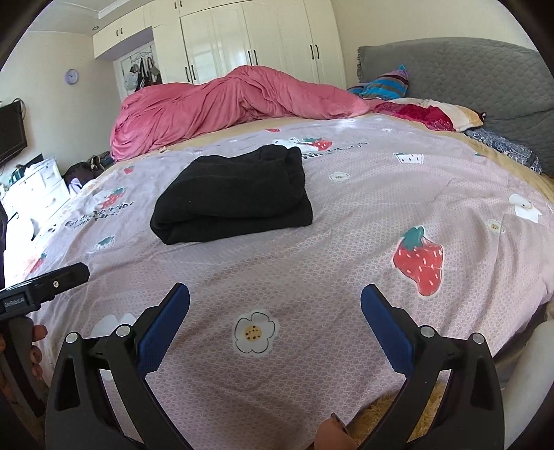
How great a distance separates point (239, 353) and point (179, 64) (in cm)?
297.1

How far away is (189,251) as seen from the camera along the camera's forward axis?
232 mm

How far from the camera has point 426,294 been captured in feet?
0.423

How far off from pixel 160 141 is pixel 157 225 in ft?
3.653

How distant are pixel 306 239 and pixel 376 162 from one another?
0.231 m

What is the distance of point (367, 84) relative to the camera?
1209mm

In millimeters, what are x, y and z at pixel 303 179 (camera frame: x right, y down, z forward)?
(32, -54, 237)

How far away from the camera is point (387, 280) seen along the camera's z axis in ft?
0.474

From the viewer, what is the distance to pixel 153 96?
1.065 metres

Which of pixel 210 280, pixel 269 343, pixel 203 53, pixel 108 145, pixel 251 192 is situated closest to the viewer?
pixel 269 343

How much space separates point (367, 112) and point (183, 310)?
1242 millimetres

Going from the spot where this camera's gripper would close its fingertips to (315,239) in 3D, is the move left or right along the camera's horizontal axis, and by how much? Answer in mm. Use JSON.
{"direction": "right", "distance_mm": 38}

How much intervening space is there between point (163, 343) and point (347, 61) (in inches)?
124.49

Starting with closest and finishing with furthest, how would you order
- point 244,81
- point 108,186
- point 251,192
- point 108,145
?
point 251,192 → point 108,186 → point 244,81 → point 108,145

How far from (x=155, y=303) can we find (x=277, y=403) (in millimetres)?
138

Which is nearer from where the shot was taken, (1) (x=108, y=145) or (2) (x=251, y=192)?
(2) (x=251, y=192)

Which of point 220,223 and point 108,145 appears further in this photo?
point 108,145

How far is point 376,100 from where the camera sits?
3.597ft

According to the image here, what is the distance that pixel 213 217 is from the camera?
0.768 ft

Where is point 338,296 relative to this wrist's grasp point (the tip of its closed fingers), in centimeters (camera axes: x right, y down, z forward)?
(4.5, 1.4, 1.6)

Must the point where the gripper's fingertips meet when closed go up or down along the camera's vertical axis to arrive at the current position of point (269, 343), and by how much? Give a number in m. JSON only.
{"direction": "down", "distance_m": 0.043}

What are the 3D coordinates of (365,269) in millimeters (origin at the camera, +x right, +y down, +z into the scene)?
(72, 34, 157)

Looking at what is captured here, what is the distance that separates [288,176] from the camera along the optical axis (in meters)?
0.227

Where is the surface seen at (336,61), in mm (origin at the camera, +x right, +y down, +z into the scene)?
(805, -2193, 2093)

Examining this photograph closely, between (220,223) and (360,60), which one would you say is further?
(360,60)

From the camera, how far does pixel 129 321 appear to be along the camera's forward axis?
15.2 cm

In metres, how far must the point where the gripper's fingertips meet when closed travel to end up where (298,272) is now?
0.046
